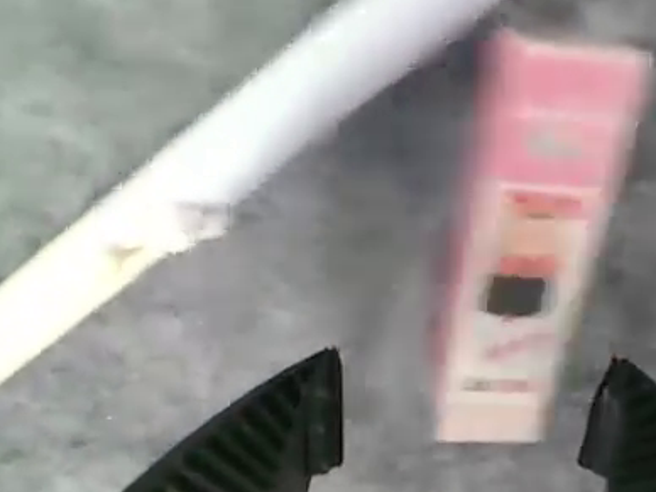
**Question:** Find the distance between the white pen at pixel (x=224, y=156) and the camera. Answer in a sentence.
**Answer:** The estimated depth of the white pen at pixel (x=224, y=156) from the camera is 110 mm.

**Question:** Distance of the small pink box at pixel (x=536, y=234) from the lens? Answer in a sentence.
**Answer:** The depth of the small pink box at pixel (x=536, y=234) is 103 mm.

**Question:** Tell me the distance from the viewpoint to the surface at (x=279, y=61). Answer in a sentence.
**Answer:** The z-distance from the camera to the surface at (x=279, y=61) is 109 mm.

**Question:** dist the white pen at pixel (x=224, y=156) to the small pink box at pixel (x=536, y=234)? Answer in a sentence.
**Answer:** The Euclidean distance from the white pen at pixel (x=224, y=156) to the small pink box at pixel (x=536, y=234) measures 45 mm.

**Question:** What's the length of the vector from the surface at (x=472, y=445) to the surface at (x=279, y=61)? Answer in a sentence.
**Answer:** The distance of the surface at (x=472, y=445) from the surface at (x=279, y=61) is about 73 mm.

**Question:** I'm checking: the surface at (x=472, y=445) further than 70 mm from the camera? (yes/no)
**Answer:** Yes.

